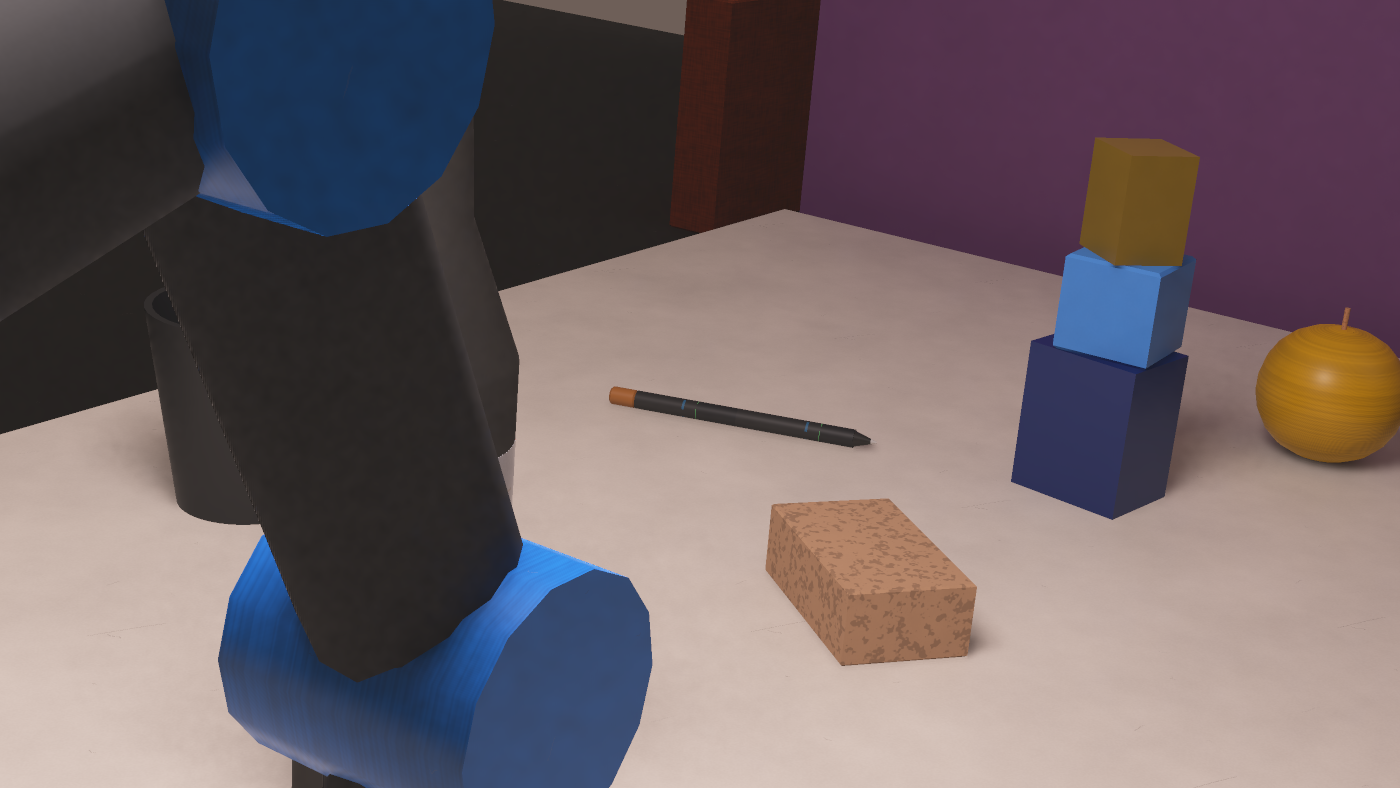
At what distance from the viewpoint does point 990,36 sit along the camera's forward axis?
123.2 centimetres

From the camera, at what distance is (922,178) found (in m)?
1.283

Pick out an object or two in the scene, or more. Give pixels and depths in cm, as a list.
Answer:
- pen [738,417]: 89.7 cm

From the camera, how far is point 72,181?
10.18 inches

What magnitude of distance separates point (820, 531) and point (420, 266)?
0.405 m

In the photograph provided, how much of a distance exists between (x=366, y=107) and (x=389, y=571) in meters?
0.097

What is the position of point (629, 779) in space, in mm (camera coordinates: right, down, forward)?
(-22, 118, 601)

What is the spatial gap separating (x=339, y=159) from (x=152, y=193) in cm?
3.1

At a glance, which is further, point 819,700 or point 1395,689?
point 1395,689

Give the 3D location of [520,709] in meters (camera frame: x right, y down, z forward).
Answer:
(-0.034, 0.060, 0.375)

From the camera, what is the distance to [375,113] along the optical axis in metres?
0.300

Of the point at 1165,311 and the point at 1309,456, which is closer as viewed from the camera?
the point at 1165,311

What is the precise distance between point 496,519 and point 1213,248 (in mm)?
887

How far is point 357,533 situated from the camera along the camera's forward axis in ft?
1.150

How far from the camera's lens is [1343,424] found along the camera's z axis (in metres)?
0.889

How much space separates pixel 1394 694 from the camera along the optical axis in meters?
0.698

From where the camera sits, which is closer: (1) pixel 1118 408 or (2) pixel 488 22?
(2) pixel 488 22

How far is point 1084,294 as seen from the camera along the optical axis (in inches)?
32.31
